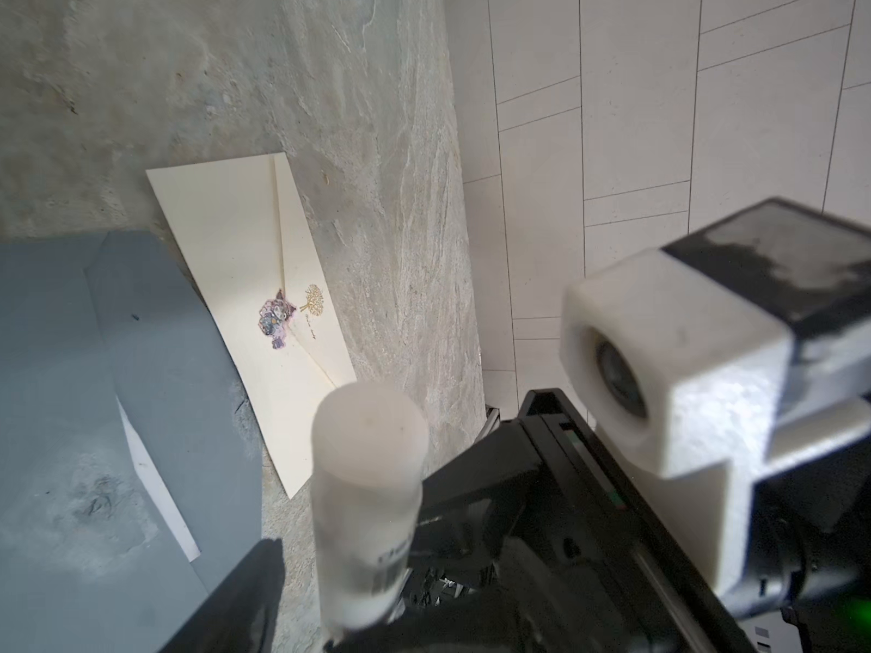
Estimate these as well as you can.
With two side-by-side cameras at this spot, which would have the smaller pixel offset between views: the cream envelope at 239,271 or the grey envelope at 2,396?
=> The cream envelope
To reach the white letter starting at the grey envelope at 2,396, which would be the wrong way to move in the image, right or left?
=> Left
If the cream envelope at 239,271 were pushed sideways until it fit snugly against the grey envelope at 2,396, which way would it travel in the photo, right or left?
=> Left
Does a rightward nudge carry the white letter toward the centre or away from the centre of the image?
=> Toward the centre
If the cream envelope at 239,271 were slid left in the camera's view with the gripper held still, would the two get closer?
=> No
